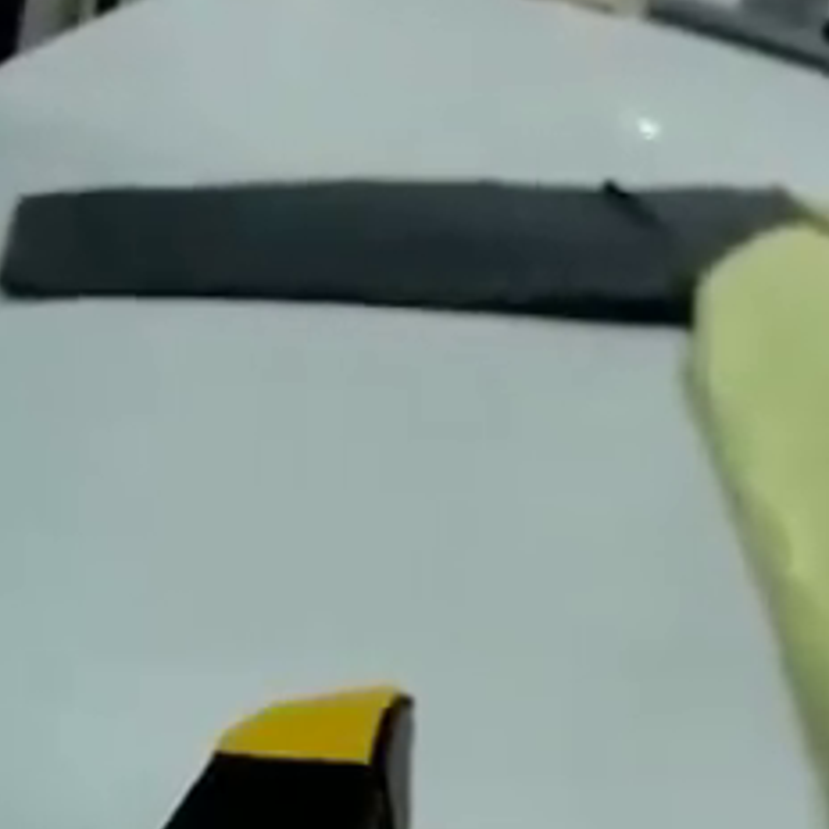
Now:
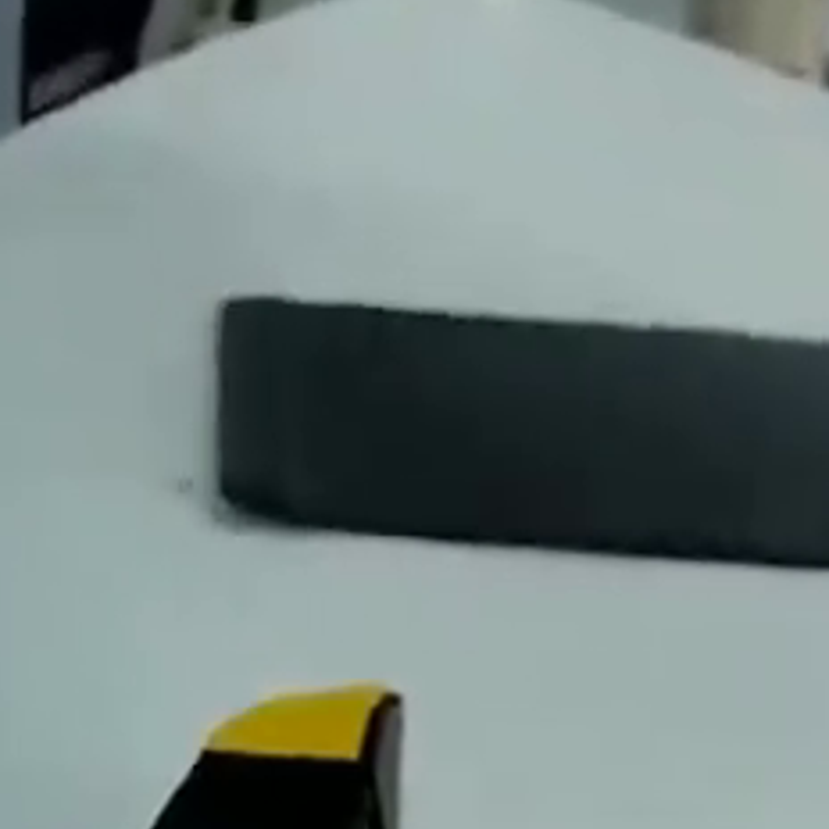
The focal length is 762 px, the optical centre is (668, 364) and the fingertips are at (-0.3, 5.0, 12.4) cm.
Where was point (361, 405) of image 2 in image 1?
[101, 238]
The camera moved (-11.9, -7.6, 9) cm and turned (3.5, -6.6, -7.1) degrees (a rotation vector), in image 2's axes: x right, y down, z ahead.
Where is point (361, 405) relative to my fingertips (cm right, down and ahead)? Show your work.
Match in image 1: (101, 238)
Lens distortion: too large to triangulate
Estimated depth: about 19.9 cm
Right of the camera: about -8.5 cm
Down from the camera: about 1.1 cm
From the fingertips = (right, down, depth) - fingertips = (-8.5, 1.1, 19.9) - (-0.3, 5.0, 12.4) = (-8.2, -3.9, 7.5) cm
Would the fingertips close on that exact spot? no
